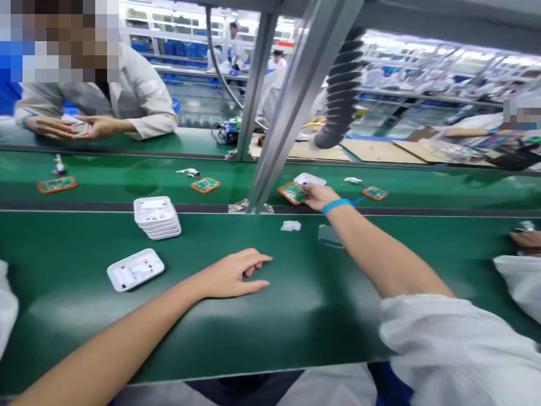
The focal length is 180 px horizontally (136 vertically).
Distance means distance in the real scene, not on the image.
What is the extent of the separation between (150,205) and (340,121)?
577 millimetres

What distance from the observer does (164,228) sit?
323 millimetres

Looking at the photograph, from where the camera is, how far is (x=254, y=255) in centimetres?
32.5

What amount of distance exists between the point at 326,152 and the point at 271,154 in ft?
1.938

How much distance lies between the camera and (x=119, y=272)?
0.270m

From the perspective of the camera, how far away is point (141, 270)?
0.291 metres

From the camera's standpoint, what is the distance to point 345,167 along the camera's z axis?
919mm

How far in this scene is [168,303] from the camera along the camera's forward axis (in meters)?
0.232

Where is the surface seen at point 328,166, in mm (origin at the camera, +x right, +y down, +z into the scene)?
(259, -221, 894)

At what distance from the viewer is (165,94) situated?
688mm

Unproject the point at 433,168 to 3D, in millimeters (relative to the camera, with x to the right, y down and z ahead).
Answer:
(805, -229, 1083)

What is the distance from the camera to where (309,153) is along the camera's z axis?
0.767m

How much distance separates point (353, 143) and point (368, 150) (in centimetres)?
11.1

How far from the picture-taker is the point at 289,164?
0.869 meters

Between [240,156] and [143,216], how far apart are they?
1.529 feet

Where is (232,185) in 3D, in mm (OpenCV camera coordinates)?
(-186, -112, 830)
